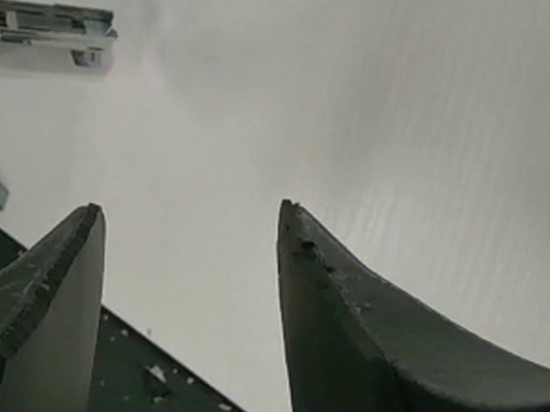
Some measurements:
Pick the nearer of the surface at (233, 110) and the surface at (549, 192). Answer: The surface at (549, 192).
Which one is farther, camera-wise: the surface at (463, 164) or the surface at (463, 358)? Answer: The surface at (463, 164).
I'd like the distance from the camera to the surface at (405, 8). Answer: 11 inches.
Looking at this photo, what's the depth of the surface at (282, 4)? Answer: 12 inches.
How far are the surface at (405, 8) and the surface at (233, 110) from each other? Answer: 4 inches.
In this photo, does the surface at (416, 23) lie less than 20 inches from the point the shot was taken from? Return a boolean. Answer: True
